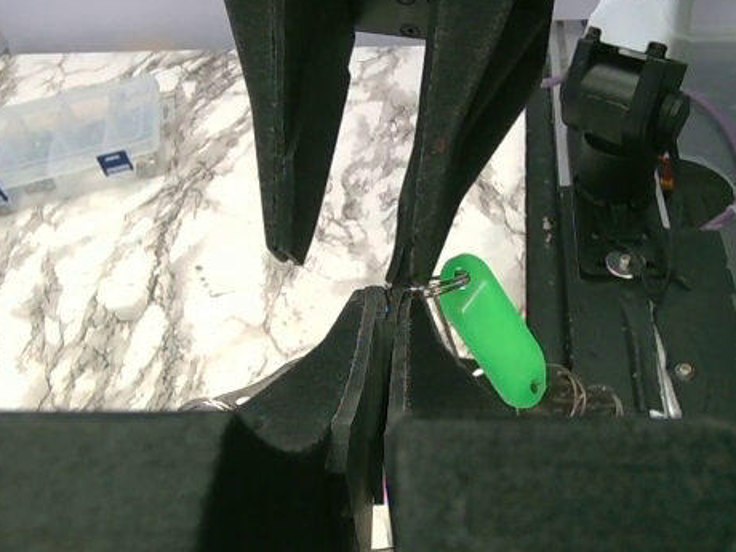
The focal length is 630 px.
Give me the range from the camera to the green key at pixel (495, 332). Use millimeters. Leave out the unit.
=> 170
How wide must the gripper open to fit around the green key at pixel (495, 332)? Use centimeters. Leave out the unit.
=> 1.7
